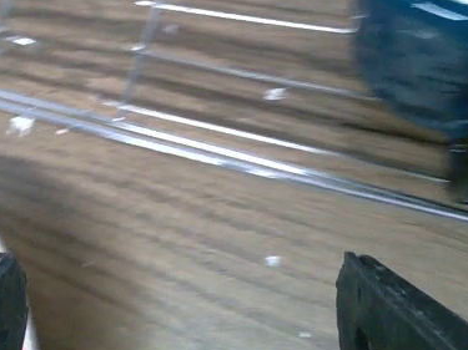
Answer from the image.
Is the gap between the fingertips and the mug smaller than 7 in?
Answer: Yes
